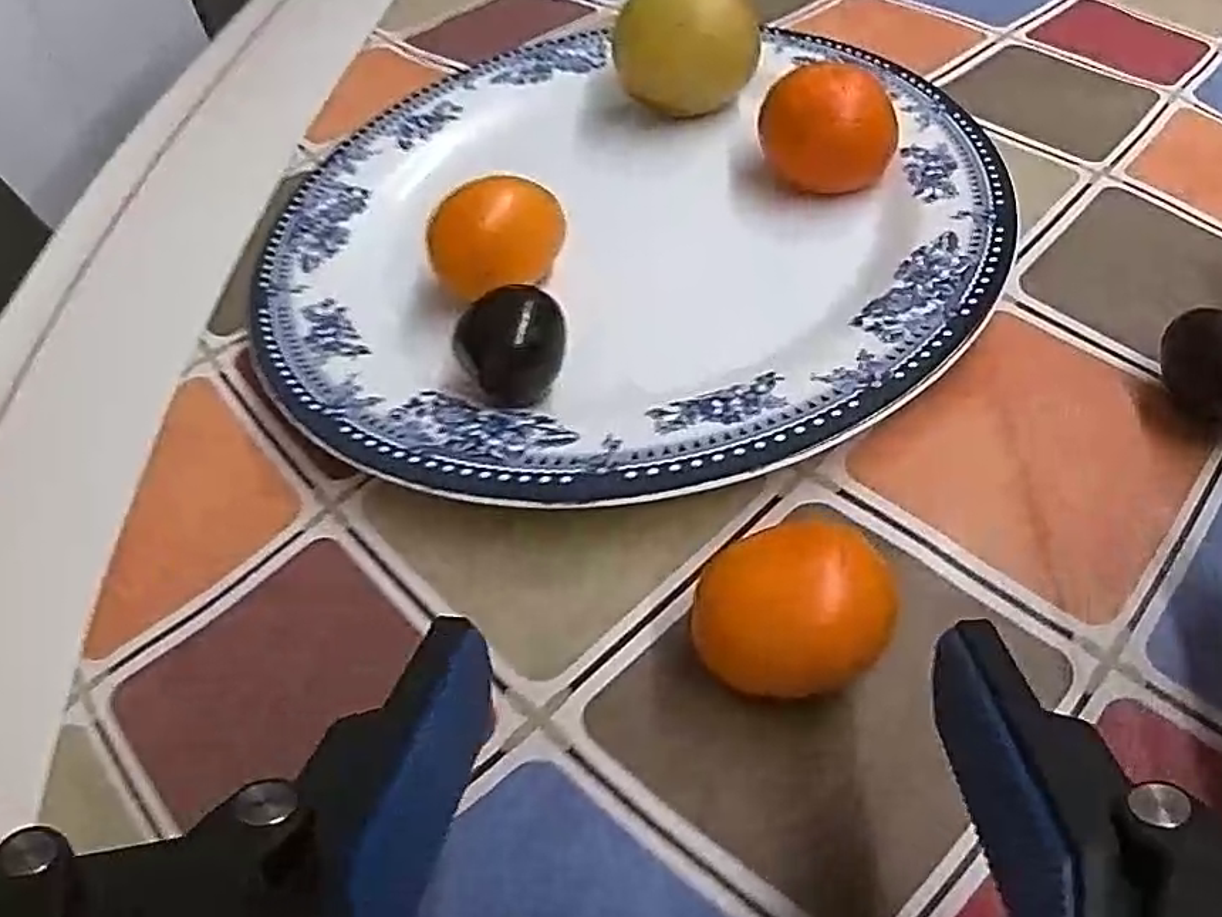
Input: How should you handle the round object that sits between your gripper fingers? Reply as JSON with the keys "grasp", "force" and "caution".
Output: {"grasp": "close both fingers evenly on opposite sides of it", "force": "gentle", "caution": "it is round and may roll, and squeezing too hard could bruise it"}
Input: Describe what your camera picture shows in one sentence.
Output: A gripper with blue-padded fingers reaches towards an orange fruit on a colourful tile-patterned table, beside a patterned plate holding four more round fruit-like objects.
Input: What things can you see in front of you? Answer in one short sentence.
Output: I see a blue-and-white plate, several round orange, yellow-green and dark fruit-like objects, a tile-patterned tabletop and my gripper's two fingers.
Input: How wide should I open the fingers to get around the loose orange seen at [792, 607] in centimeters?
Output: Roughly 3.7 cm.
Input: Tell me the distance from the viewpoint to the loose orange seen at [792, 607]. Answer in centimeters.
Output: 13.8 cm, roughly.
